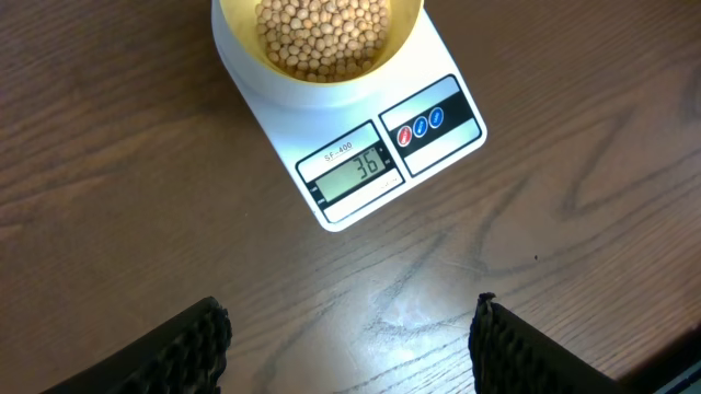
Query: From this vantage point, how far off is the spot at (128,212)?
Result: Roughly 27.5 centimetres.
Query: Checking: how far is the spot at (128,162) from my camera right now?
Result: Its depth is about 27.5 centimetres.
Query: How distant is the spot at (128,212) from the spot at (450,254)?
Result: Close to 25.9 centimetres.
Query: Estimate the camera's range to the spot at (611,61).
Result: 30.5 centimetres from the camera.
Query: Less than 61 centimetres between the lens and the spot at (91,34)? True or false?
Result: true
